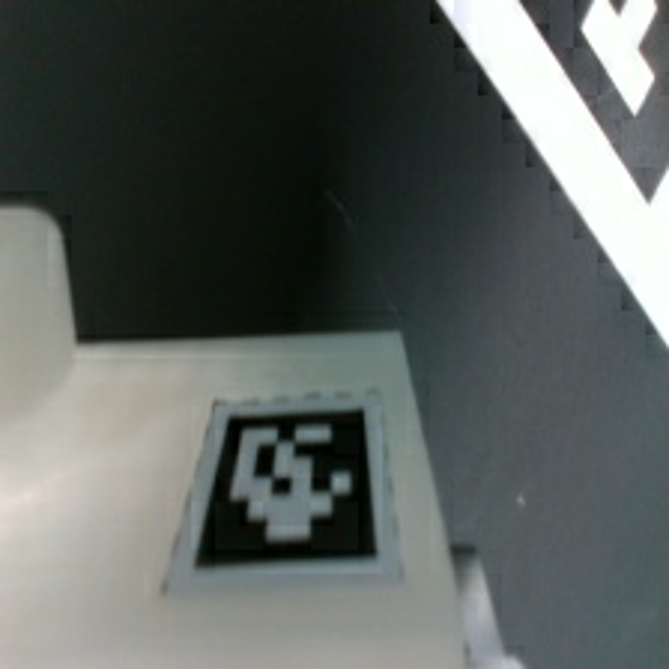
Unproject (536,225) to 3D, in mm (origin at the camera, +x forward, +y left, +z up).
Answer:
(117, -49, 14)

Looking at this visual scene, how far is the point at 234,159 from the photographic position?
111 mm

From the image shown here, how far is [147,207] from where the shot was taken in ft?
0.370

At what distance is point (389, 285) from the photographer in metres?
0.119

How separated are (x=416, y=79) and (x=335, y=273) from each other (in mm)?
32

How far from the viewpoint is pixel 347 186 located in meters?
0.113

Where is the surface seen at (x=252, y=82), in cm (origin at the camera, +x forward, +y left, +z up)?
(10.8, 2.0, 3.2)

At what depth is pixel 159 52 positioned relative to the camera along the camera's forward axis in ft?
0.348

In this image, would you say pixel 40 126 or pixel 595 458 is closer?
pixel 40 126

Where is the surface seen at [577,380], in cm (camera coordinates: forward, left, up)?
(12.5, -6.3, -0.8)

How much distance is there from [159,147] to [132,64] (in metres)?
0.011

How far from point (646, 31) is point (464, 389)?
0.063 m

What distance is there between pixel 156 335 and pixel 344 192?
0.051 meters

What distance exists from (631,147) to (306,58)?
79 mm

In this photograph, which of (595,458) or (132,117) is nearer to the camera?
(132,117)

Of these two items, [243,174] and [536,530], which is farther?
[536,530]

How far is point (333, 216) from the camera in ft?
0.377

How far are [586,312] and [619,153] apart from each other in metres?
0.023

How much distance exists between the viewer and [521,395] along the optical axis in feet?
0.412

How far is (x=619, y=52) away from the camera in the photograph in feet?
0.359

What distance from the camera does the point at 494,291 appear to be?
0.120m
